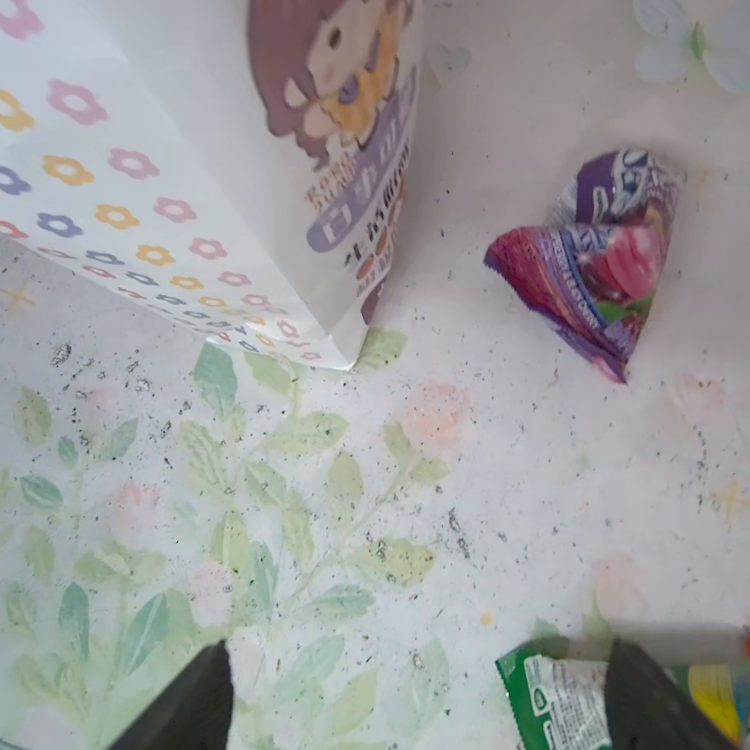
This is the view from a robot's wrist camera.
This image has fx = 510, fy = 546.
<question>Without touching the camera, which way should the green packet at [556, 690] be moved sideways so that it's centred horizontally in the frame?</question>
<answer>Left.</answer>
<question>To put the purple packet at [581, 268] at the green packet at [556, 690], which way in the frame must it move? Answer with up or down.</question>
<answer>Down.</answer>
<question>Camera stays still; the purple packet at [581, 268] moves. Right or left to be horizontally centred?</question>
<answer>Left.</answer>
